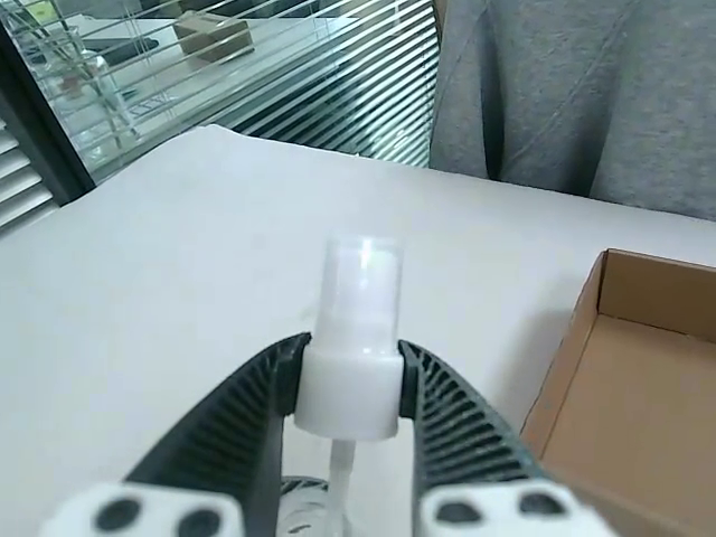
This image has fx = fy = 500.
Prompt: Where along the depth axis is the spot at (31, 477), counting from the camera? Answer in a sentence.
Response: Seen from the camera, the spot at (31, 477) lies at a depth of 0.309 metres.

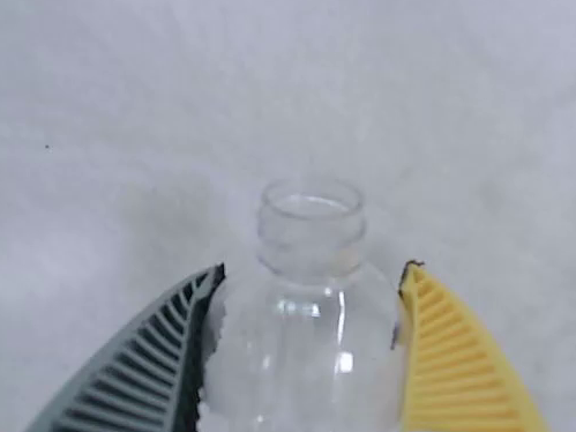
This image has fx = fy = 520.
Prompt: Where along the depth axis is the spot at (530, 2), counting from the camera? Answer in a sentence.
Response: Seen from the camera, the spot at (530, 2) lies at a depth of 0.128 metres.

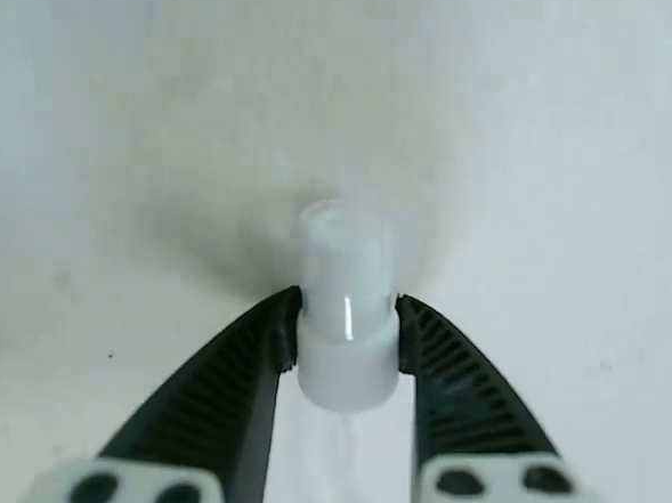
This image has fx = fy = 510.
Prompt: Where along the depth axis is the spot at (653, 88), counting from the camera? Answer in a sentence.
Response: Seen from the camera, the spot at (653, 88) lies at a depth of 0.128 metres.

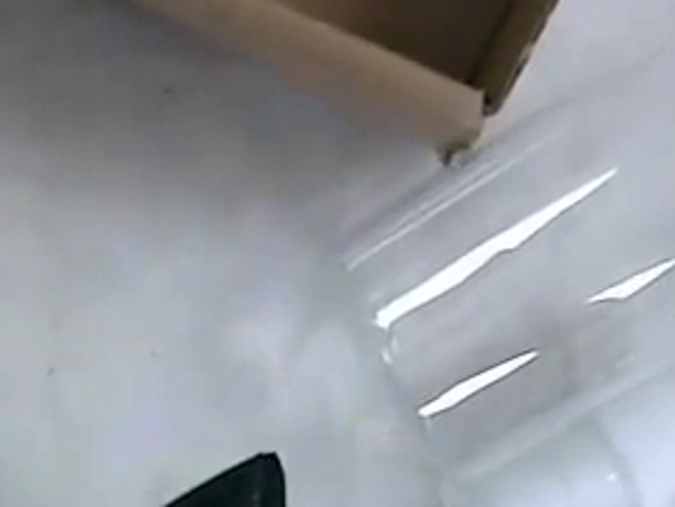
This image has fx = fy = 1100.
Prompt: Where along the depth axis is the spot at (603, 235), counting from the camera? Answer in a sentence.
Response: Seen from the camera, the spot at (603, 235) lies at a depth of 0.182 metres.

